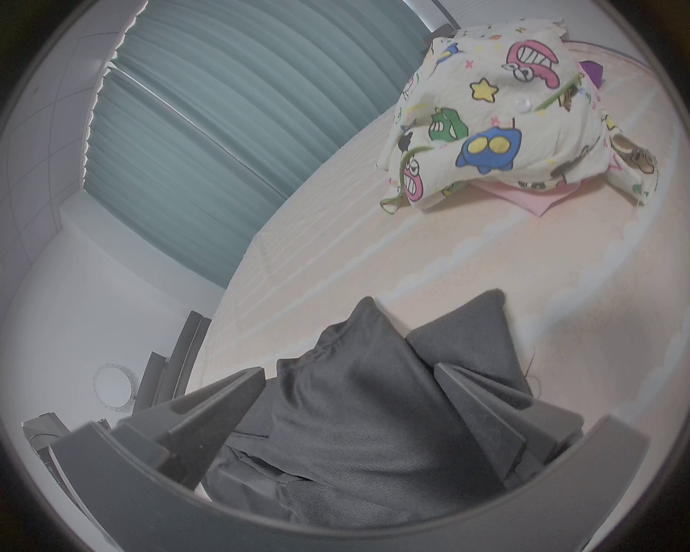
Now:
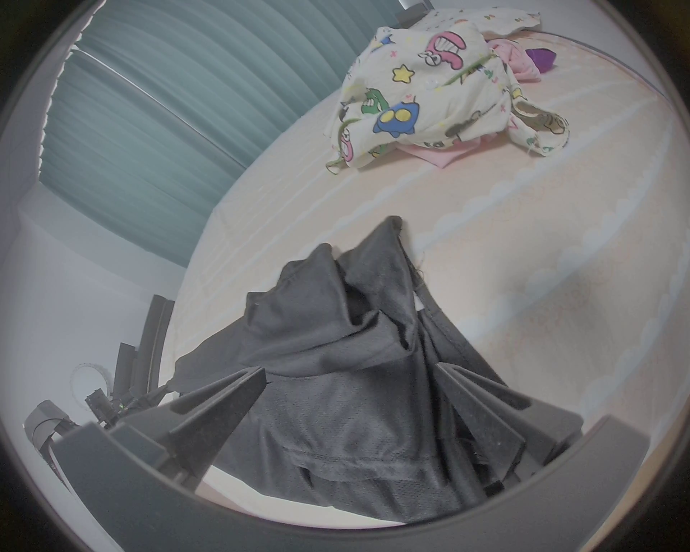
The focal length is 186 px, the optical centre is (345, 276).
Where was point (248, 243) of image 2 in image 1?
[286, 284]
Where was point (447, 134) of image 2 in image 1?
[553, 173]
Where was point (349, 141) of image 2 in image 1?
[417, 175]
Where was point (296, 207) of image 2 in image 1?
[344, 251]
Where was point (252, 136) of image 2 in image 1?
[290, 165]
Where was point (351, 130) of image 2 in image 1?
[421, 162]
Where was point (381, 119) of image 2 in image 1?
[468, 148]
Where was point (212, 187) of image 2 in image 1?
[253, 214]
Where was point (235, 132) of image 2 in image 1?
[277, 162]
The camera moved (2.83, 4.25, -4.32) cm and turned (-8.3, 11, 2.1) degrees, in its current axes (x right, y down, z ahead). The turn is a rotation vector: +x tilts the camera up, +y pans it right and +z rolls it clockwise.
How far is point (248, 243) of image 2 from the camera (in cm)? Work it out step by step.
In image 1: (286, 284)
Lens distortion: too large to triangulate
Estimated depth ≈ 36.4 cm
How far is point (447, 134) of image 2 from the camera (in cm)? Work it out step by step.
In image 1: (553, 173)
Lens distortion: too large to triangulate
Estimated depth ≈ 12.6 cm
